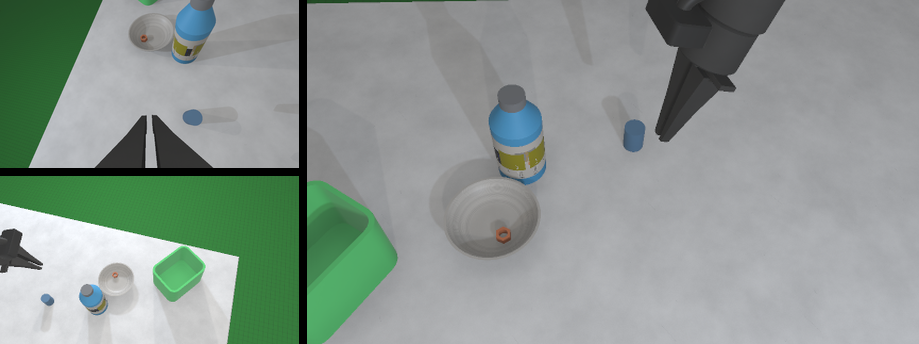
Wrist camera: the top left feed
Along the approach direction, how far must the gripper still advance to reach the bowl seen at (153, 31) in cm?

16.8 cm.

how far ahead of the gripper tips is the nut seen at (143, 37) along its axis
Answer in cm.

16.1 cm.

How far past the fingertips, in the pointing direction, is the bottle seen at (192, 30) in cm?

4.0 cm.

I'd like to know the vertical offset, gripper frame, from my fingers' line to the nut seen at (143, 37). Answer in cm.

Up: 14.8 cm.

How deep is the cylinder seen at (192, 117) relative to the fingertips, in the gripper's pointing direction in cm?

5.2 cm.

How far is the bowl seen at (153, 31) from the tool's pointing line, up or down, in the wrist camera image in cm?

Up: 16.6 cm.

